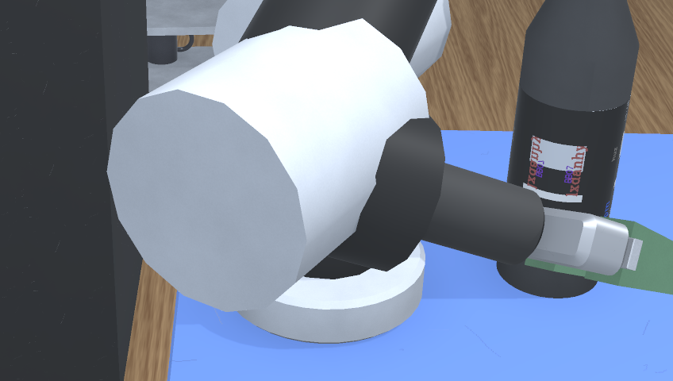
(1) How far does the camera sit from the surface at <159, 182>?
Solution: 57.0 centimeters
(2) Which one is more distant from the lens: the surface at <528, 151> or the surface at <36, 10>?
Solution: The surface at <36, 10>
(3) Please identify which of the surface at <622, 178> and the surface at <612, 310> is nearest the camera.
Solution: The surface at <612, 310>
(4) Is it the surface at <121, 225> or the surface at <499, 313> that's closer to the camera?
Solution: The surface at <499, 313>
